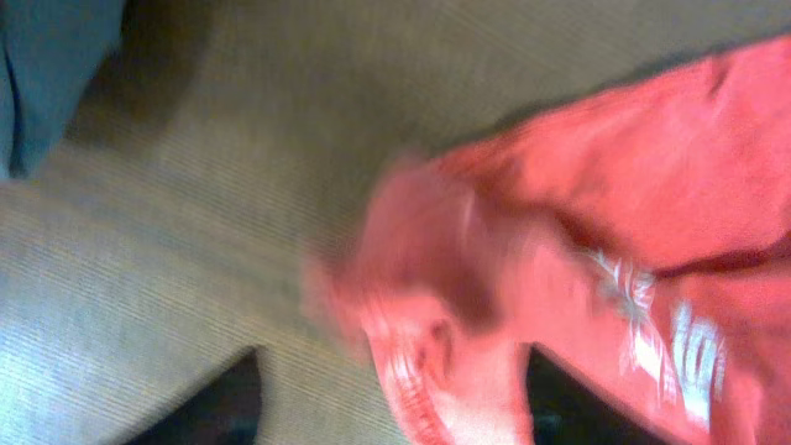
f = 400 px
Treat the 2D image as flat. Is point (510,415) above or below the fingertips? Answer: below
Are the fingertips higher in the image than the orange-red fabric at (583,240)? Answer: no
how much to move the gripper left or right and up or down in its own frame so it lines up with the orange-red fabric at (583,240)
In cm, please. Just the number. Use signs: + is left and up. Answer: [-9.3, -2.2]
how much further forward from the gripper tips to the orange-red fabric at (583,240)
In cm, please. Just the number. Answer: 10.3
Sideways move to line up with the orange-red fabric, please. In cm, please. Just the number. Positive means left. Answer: -9.3
